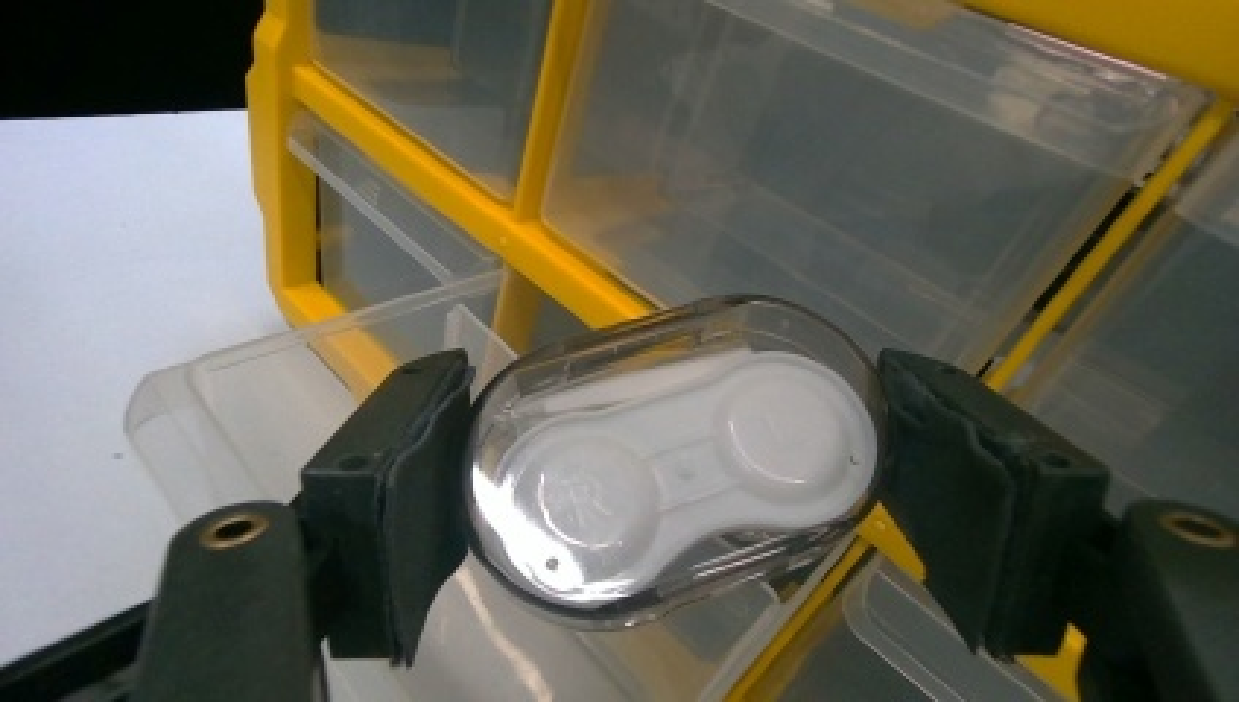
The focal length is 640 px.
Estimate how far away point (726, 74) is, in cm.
13.1
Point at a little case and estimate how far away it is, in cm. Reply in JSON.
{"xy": [673, 454], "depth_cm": 7.5}
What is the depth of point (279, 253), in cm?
27.4
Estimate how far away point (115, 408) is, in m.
0.238
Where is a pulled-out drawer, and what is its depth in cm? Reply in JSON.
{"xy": [276, 402], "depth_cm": 26.2}
